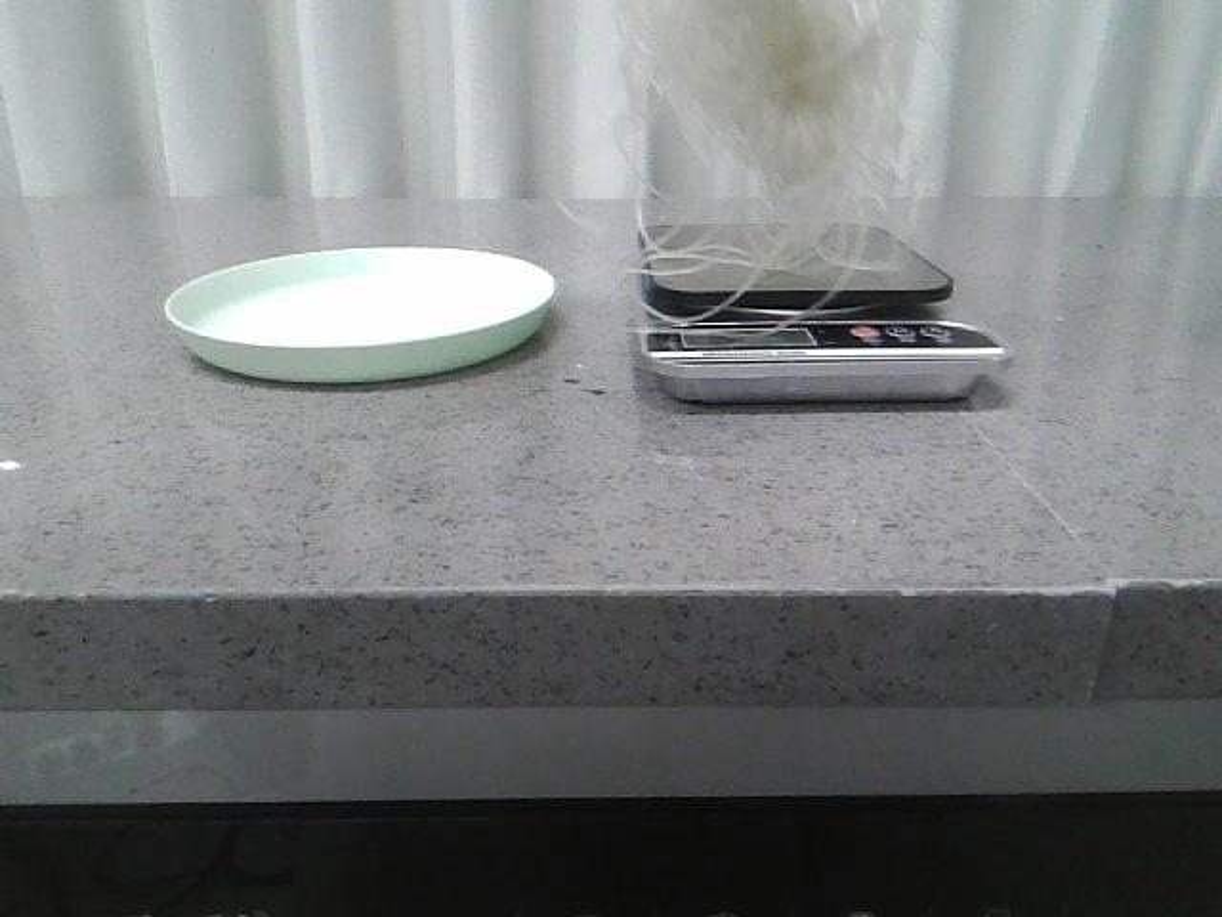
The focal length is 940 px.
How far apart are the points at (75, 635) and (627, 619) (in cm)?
15.3
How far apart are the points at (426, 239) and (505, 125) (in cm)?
15.8
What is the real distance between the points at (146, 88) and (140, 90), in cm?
0.6
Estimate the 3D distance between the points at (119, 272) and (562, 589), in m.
0.814
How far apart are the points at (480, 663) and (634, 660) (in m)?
0.044
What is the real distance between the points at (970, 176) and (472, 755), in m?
0.811
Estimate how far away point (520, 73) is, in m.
0.857
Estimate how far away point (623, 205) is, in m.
0.847
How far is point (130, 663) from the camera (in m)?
0.265
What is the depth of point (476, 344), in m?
0.407
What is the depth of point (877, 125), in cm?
88.3
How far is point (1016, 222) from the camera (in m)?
0.900
